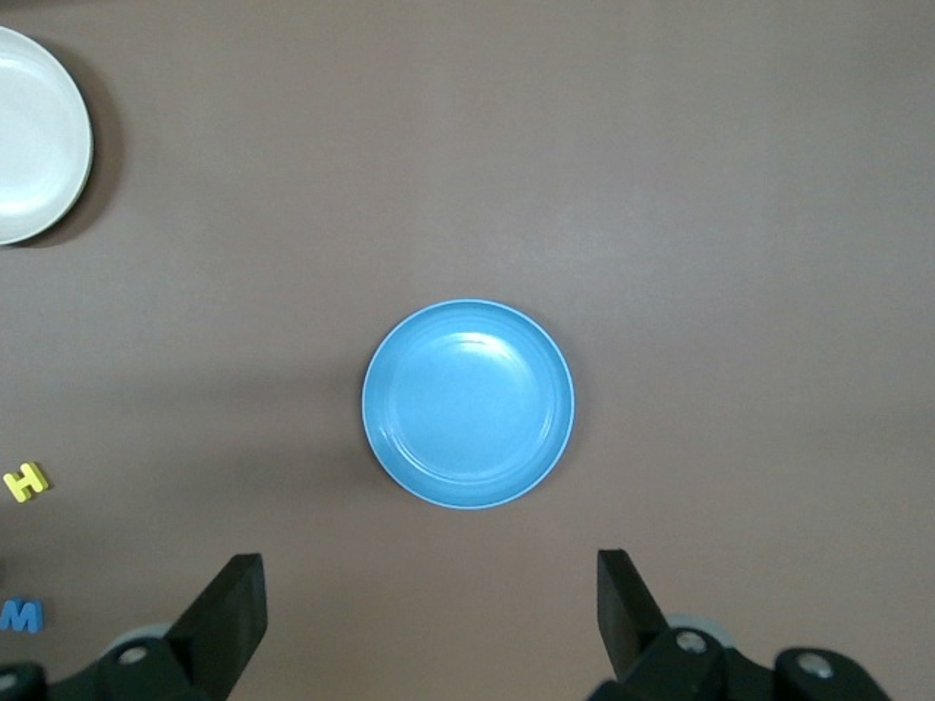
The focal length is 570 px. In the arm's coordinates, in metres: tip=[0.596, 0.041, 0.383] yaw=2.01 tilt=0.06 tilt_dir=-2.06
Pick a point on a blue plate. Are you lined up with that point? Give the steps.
Blue plate: pixel (468, 403)
Where the gripper would land: (470, 389)
Offset right in the image: about -0.003 m
Offset up in the image: about -0.014 m
Image right, in the arm's axes = (cos(yaw), sin(yaw)) = (cos(2.01), sin(2.01)) = (-0.425, 0.905)
Image up, in the arm's axes = (-sin(yaw), cos(yaw)) = (-0.905, -0.425)
Move = offset right * image right + offset up * image up = -0.003 * (-0.425, 0.905) + (-0.014) * (-0.905, -0.425) = (0.014, 0.003) m
New position = tip + move = (0.596, 0.041) + (0.014, 0.003) = (0.610, 0.044) m
Length of the move = sqrt(0.014^2 + 0.003^2) = 0.014 m
Lined up (within 0.02 m)? 0.014 < 0.02, so yes
